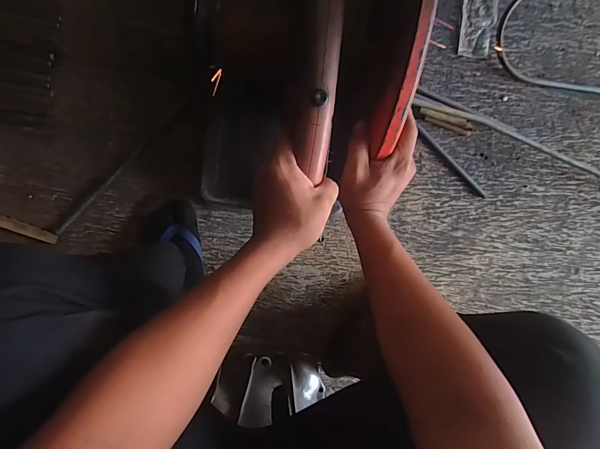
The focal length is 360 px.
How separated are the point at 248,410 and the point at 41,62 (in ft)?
2.206

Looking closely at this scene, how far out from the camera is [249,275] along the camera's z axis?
311mm

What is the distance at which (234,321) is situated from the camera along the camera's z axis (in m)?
0.300

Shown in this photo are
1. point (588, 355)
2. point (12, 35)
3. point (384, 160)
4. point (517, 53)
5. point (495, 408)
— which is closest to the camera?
point (495, 408)

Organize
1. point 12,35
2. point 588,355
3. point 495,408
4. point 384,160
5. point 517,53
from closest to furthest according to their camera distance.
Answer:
point 495,408 < point 588,355 < point 384,160 < point 12,35 < point 517,53

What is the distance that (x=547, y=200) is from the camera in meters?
0.792

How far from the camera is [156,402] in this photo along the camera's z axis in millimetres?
228

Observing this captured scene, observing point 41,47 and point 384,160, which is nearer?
point 384,160

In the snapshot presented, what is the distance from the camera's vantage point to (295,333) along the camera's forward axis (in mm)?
702

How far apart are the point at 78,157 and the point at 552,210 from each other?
94.7 centimetres

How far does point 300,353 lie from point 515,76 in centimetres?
70.8

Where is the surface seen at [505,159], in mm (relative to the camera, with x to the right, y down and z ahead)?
(422, -130, 774)

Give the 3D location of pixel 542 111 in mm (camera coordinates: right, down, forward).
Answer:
(501, -230, 786)

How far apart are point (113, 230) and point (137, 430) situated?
51.3 cm

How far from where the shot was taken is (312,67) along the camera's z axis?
0.344m

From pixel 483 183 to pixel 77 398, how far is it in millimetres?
783

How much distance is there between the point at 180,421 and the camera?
0.249m

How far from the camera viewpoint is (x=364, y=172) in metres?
0.394

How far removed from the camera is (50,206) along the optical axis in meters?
0.629

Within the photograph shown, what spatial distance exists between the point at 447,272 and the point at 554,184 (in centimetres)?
29.4

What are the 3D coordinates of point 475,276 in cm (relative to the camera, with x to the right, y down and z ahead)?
(37.2, 11.4, 77.6)

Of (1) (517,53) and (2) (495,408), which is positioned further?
(1) (517,53)

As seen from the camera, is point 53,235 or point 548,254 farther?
point 548,254
